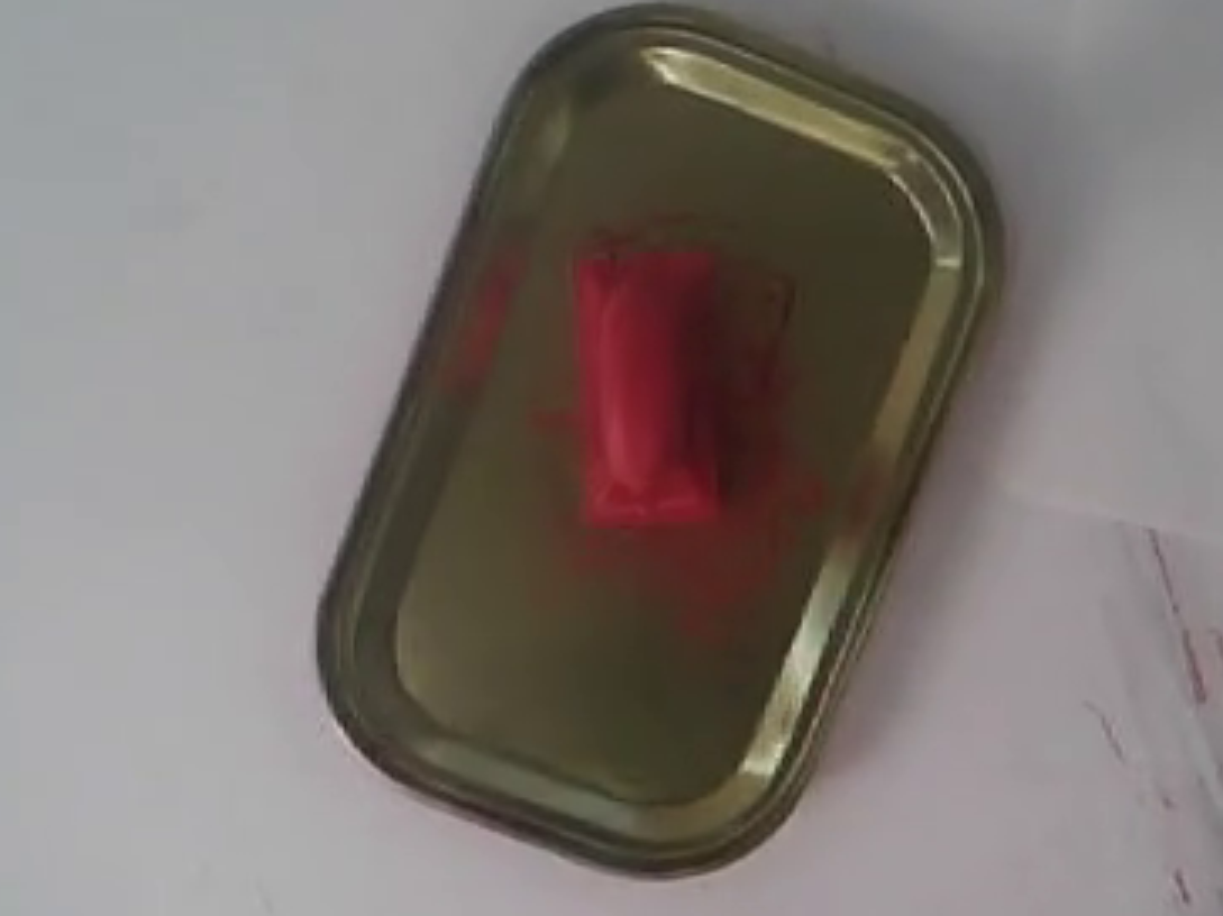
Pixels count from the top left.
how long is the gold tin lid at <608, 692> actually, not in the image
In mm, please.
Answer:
136
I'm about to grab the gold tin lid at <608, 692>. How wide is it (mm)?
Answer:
85
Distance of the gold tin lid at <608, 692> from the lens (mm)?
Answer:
281
